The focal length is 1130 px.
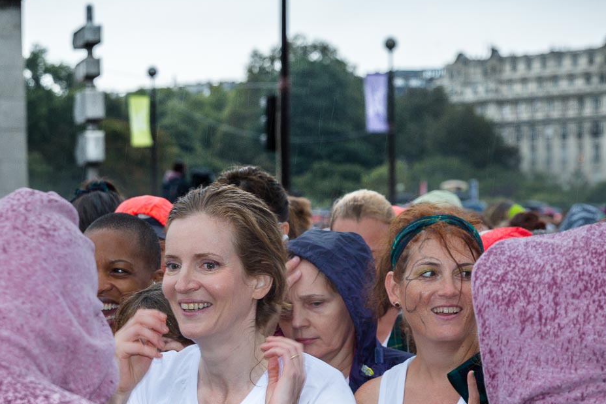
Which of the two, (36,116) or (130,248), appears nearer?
(130,248)

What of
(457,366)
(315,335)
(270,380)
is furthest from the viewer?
(315,335)

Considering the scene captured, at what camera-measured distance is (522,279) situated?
2430 mm

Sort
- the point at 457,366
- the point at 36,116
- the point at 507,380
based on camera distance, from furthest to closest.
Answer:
the point at 36,116
the point at 457,366
the point at 507,380

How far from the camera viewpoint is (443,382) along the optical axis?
389 cm

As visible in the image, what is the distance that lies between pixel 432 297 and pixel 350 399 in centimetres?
76

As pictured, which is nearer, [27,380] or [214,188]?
[27,380]

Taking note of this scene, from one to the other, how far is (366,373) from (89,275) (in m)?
2.61

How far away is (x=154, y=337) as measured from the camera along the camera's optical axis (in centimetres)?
347

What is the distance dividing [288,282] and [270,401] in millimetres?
1108

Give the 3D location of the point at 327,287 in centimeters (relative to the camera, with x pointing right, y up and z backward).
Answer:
(10, -37, -484)

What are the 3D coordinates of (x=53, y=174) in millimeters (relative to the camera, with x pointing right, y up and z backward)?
(-8215, 906, -37066)

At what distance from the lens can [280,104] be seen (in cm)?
1877

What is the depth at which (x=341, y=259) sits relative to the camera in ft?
16.0

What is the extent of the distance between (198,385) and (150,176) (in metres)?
58.9

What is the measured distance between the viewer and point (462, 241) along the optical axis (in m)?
4.22

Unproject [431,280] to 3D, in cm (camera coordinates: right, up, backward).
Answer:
(46, -28, -411)

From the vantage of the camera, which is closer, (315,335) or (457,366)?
(457,366)

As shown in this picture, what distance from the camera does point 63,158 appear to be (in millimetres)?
66635

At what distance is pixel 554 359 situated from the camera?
238cm

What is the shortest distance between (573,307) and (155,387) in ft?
5.49

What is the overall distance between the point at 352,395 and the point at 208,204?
2.60 ft

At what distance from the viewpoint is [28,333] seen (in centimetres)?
208
